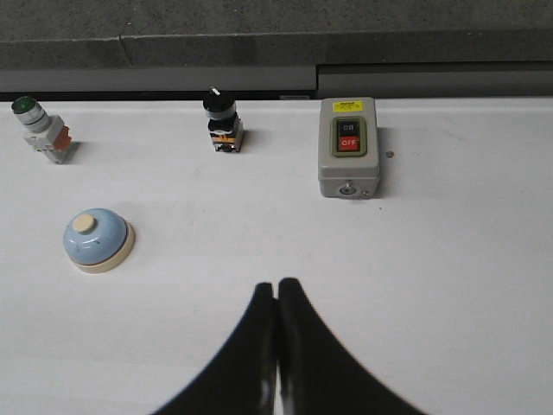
the spot at pixel column 218, row 28 → the grey box located at column 347, row 147 length (centimeters):
20.4
far object the grey box located at column 347, row 147 vs the spot at pixel column 141, row 373:
grey box located at column 347, row 147
camera depth of the spot at pixel column 218, row 28 (centimeters):
47.7
measured depth of the spot at pixel column 417, row 372 (centimeters):
33.2
